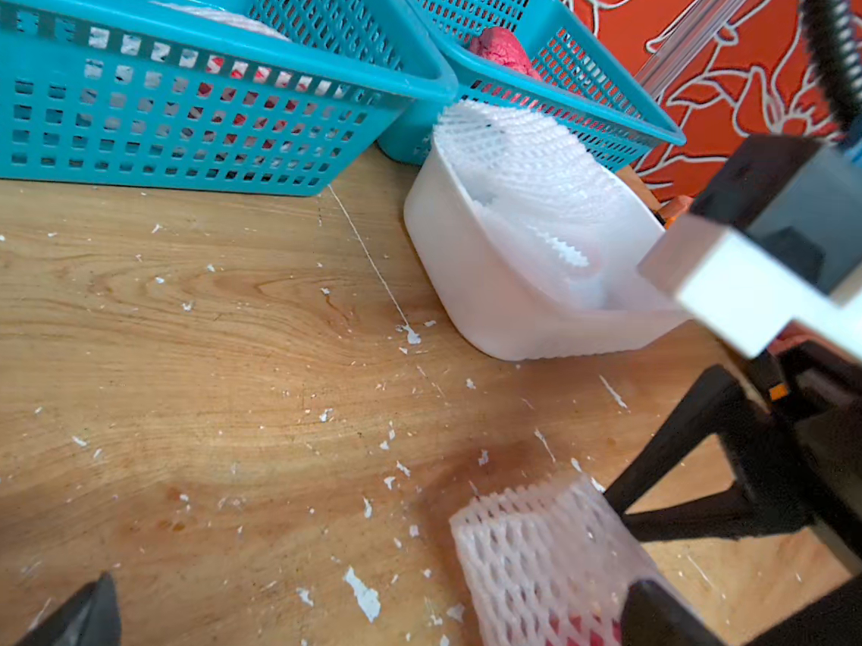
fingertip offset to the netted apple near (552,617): 0.066 metres to the right / 0.091 metres down / 0.060 metres forward.
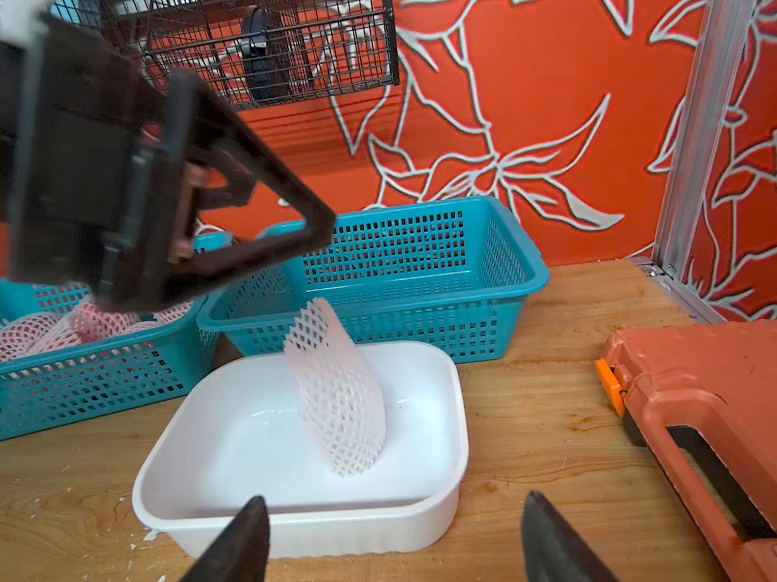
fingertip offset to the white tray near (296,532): 0.067 metres to the left / 0.150 metres down / 0.095 metres forward.
